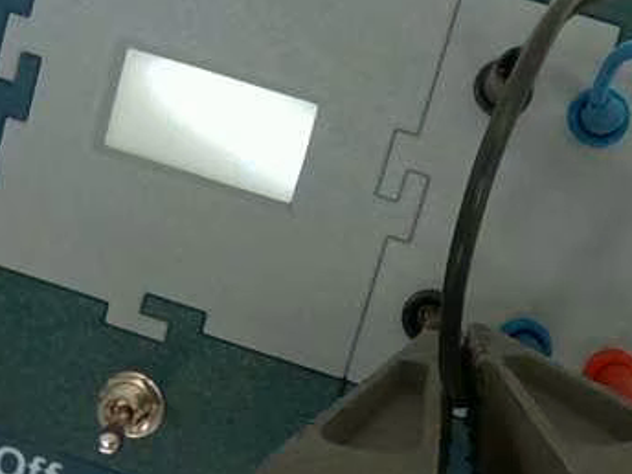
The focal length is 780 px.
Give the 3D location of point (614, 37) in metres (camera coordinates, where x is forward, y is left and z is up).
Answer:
(0.169, -0.068, 0.045)

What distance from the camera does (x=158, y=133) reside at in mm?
195

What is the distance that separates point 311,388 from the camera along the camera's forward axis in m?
0.194

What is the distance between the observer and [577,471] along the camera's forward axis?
8.0 centimetres

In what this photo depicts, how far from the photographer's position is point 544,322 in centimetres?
18.0

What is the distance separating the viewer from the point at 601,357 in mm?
177

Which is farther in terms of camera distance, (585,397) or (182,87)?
(182,87)

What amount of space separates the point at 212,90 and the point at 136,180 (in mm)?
29

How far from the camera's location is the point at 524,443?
9.7 cm

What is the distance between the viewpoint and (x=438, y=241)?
0.183 metres

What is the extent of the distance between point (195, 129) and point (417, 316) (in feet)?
0.229

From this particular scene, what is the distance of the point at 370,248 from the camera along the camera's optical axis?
187 millimetres

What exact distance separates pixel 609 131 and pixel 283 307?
3.44 inches

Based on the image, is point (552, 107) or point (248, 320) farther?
point (248, 320)

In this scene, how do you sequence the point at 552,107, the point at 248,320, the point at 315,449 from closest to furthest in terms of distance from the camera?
the point at 315,449 → the point at 552,107 → the point at 248,320

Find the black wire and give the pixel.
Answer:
(489, 171)

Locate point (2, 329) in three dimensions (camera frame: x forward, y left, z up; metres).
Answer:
(0.209, 0.078, -0.023)

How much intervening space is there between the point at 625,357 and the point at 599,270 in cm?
2.1
